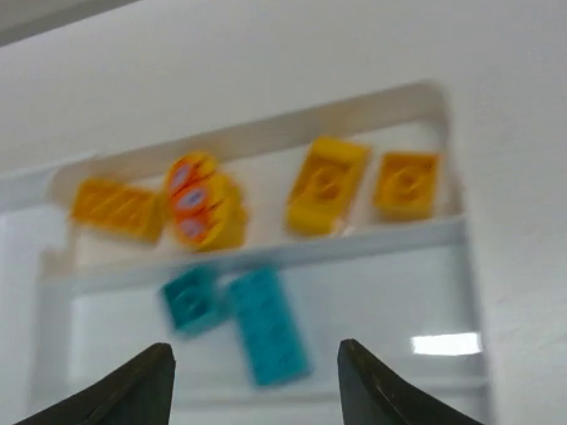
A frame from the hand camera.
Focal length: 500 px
Where would you grab the white tray located at column 53, row 303, its right or left side, to pull it out toward the nearest side edge of the image? left
Compared with the left side of the image, does the right side show more or less of the white tray located at column 53, row 303? less
